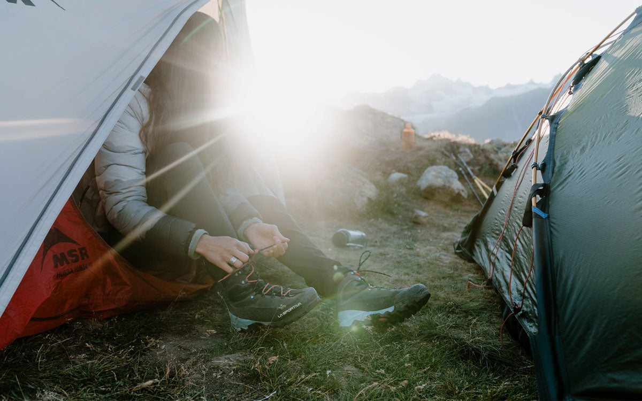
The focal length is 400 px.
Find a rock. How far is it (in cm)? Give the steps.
Location: (440, 183)
Edge pixels: (419, 178), (465, 188)
Span in pixels = √((465 − 419)² + (188 − 178)²) = 47 px
Actual span ≈ 39.8 cm
Depth = focal length × actual span ÷ span in pixels = 400 × 39.8 ÷ 47 = 338.7 cm
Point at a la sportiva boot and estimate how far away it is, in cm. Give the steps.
Location: (264, 300)
Edge pixels: (225, 295), (311, 308)
Span in pixels = √((311 − 225)² + (308 − 295)²) = 87 px
Actual span ≈ 25.0 cm
Depth = focal length × actual span ÷ span in pixels = 400 × 25.0 ÷ 87 = 114.9 cm
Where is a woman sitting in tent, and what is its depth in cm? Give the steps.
Location: (207, 202)
Edge pixels: (130, 102), (343, 326)
Span in pixels = √((343 − 130)² + (326 − 102)²) = 309 px
Actual span ≈ 93.0 cm
Depth = focal length × actual span ÷ span in pixels = 400 × 93.0 ÷ 309 = 120.4 cm
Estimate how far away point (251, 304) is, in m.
1.142
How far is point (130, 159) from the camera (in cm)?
115.9
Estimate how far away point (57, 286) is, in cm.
105.9
